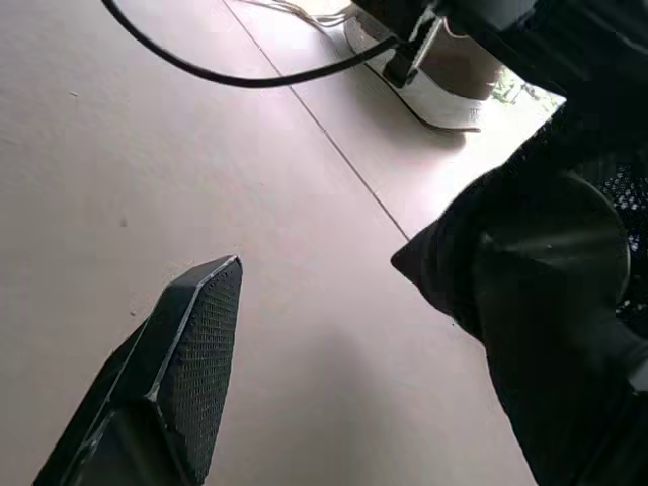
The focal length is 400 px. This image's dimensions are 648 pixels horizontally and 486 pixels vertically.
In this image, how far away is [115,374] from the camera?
0.200 ft

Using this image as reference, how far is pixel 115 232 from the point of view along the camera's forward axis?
0.198 metres

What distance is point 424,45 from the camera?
127mm

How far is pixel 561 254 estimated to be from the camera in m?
0.105

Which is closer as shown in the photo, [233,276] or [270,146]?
[233,276]

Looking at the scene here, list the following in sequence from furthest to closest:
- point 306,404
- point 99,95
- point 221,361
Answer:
point 99,95
point 306,404
point 221,361

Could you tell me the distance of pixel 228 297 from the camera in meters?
0.092

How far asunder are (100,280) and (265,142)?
16.6 centimetres

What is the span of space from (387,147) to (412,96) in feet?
0.335

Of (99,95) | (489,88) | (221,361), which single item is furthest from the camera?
(489,88)

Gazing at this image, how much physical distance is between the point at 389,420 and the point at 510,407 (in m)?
0.126

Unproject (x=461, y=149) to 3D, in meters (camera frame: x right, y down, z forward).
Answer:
(0.152, -0.102, 0.435)

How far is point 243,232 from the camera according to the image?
0.234 m

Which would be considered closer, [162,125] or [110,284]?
[110,284]

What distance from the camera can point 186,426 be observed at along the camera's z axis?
2.52 inches

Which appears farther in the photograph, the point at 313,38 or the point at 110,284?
the point at 313,38

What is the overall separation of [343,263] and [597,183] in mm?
160

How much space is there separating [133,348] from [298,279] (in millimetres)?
166

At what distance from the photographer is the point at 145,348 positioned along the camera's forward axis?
6.3cm

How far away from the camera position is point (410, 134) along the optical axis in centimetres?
41.2

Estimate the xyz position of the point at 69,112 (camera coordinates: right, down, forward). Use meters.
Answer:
(-0.151, -0.077, 0.235)

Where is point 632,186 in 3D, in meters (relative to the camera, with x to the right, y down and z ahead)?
(0.081, -0.015, 0.104)

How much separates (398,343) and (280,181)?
0.441 feet
